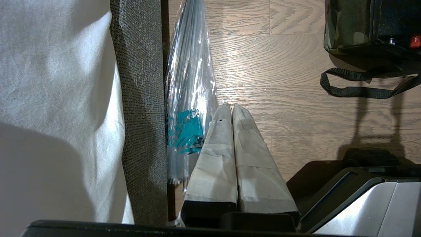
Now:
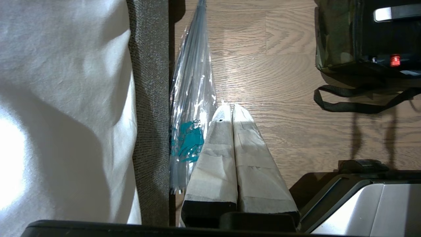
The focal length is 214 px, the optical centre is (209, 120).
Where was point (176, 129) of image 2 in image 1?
[173, 118]
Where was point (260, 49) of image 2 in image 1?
[262, 28]
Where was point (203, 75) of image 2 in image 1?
[201, 59]
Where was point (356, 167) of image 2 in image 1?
[363, 157]
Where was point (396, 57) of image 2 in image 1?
[416, 37]
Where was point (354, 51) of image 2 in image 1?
[370, 31]
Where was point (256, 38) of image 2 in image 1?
[259, 15]
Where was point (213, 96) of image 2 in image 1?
[212, 82]
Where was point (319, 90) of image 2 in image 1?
[326, 73]
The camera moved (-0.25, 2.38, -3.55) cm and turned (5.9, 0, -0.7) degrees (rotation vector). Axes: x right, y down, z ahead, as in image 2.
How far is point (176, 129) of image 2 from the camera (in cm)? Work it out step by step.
Match in image 1: (173, 118)
Lens distortion: small
With the camera's turn undone = (173, 118) rotated by (-5.9, 0, 0.7) degrees = (173, 140)
Parallax in y = 140 - 129 = 11 px
Pixels from centre = 140 - 120 = 20 px
Depth = (focal length * move down - pixels from centre * move ahead) / parallax = (214 * 2.38 - 20 * (-3.55)) / 11 = (509.32 - (-71)) / 11 = 580.32 / 11 = 52.8 cm
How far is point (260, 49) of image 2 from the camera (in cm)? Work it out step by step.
Match in image 1: (262, 28)
Lens distortion: small
With the camera's turn undone = (262, 28) rotated by (-5.9, 0, 0.7) degrees = (261, 54)
Parallax in y = 54 - 49 = 5 px, too small to triangulate
Depth by eye ~ 61.3 cm
